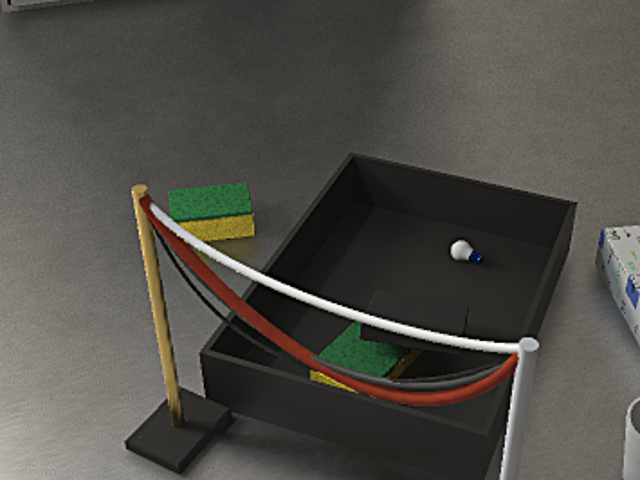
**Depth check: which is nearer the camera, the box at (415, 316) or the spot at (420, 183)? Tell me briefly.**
Looks like the box at (415, 316).

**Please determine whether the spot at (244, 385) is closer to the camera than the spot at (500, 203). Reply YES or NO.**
YES.

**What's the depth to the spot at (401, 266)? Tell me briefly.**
Looks like 1.21 m.

